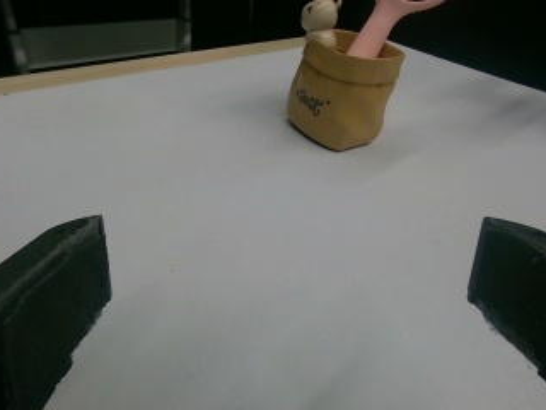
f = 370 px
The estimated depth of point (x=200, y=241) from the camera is 208mm.
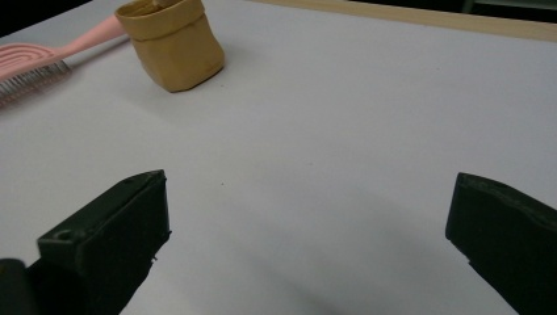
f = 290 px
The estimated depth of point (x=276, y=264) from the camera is 159mm.
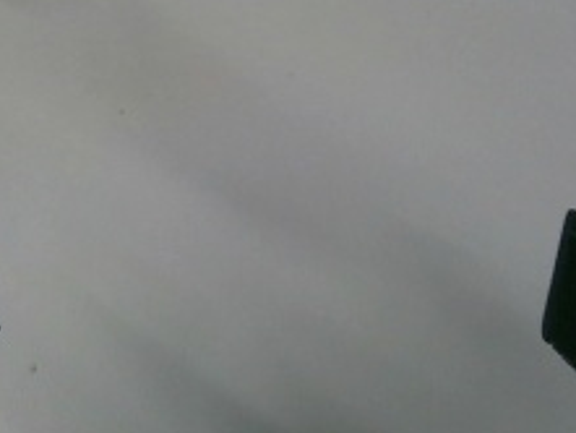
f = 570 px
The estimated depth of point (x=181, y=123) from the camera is 199mm.
